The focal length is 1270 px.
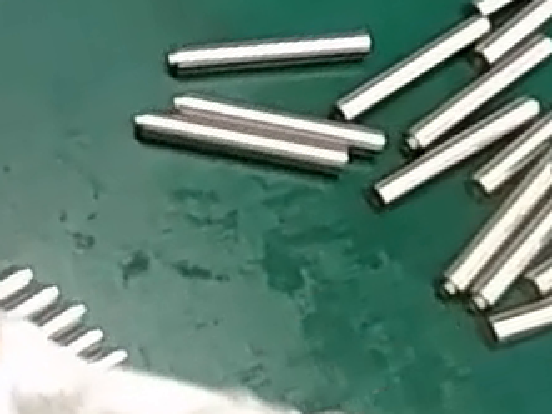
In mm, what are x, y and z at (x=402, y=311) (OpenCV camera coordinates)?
(33, 27, 341)

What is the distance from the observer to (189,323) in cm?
32.7

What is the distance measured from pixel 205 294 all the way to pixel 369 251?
47 mm

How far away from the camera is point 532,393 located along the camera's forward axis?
1.108 feet

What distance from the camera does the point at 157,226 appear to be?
1.119ft

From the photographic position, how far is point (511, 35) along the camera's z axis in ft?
1.27

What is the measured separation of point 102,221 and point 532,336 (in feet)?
0.38

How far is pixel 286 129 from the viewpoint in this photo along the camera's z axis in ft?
1.18

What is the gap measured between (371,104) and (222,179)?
4.9 centimetres

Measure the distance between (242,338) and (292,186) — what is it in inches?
1.90

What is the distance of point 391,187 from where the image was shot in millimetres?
354

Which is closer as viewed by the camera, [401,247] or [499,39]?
[401,247]

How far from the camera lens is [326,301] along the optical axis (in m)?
0.34

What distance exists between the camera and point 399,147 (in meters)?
0.36

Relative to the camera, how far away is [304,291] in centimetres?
33.7

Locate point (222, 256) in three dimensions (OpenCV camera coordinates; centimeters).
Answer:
(-1.4, 1.3, 33.9)

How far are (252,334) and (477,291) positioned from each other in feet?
0.20

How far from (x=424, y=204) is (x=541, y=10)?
3.17 inches

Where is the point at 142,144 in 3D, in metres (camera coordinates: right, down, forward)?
(-0.037, -0.017, 0.351)
